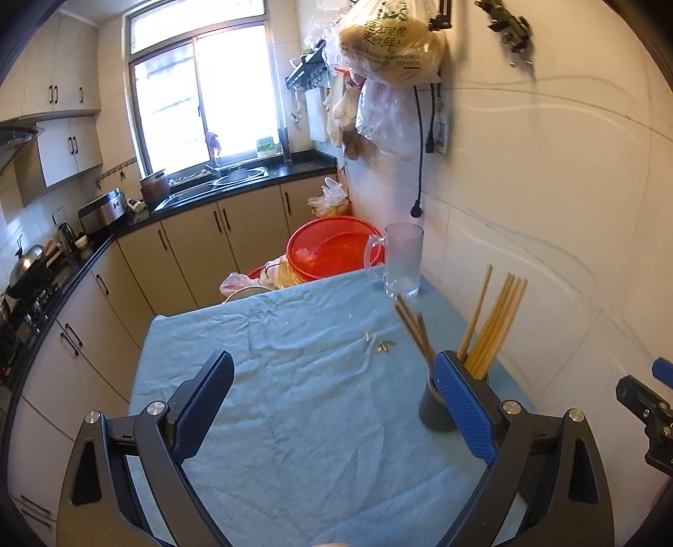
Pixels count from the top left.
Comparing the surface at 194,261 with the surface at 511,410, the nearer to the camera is the surface at 511,410.
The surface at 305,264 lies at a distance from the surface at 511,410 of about 0.92m.
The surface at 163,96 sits 1.26m from the camera.
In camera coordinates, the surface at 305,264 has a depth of 0.96m.
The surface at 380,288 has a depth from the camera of 0.59m.
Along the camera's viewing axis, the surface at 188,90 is 1.31m out.
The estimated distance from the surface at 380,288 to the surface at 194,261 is 1.28m.
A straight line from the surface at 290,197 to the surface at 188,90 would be 1.27m long.
